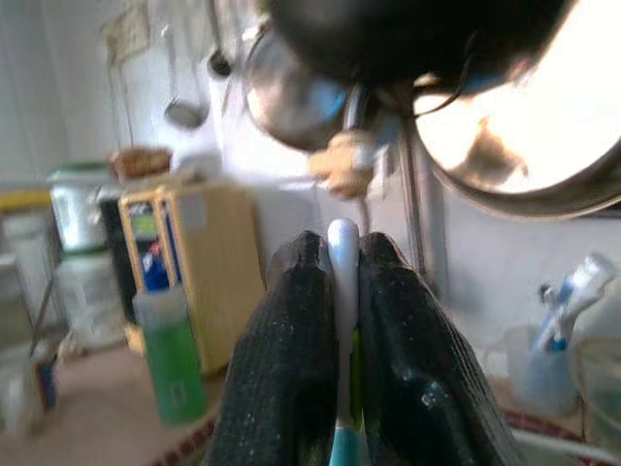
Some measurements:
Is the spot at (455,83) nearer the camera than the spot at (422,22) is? No
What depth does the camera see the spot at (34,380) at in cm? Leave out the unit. 51.5
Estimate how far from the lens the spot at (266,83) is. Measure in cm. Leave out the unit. 45.7
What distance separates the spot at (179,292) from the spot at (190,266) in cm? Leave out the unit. 6.4
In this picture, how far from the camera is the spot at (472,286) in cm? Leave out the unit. 49.3
